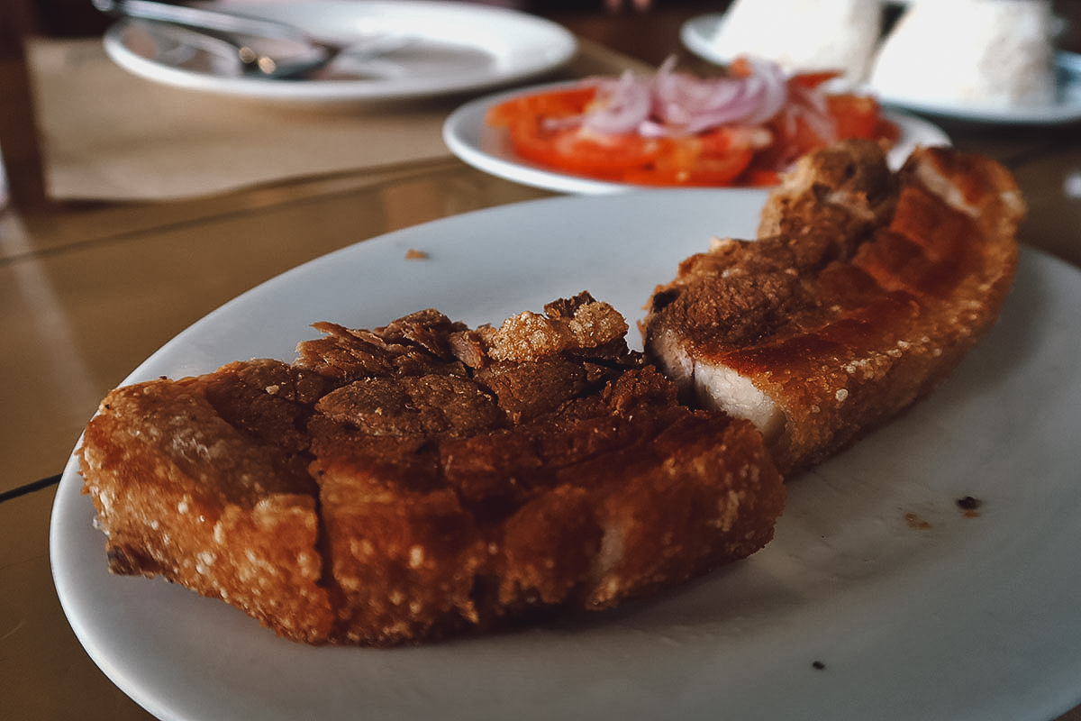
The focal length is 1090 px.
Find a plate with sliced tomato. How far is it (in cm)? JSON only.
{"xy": [668, 128], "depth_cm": 38.2}
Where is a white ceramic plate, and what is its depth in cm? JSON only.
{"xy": [539, 177], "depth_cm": 34.8}
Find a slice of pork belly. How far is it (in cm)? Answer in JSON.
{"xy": [841, 297], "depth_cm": 25.5}
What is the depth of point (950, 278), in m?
0.266
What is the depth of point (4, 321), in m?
0.297
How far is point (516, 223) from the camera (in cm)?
31.2
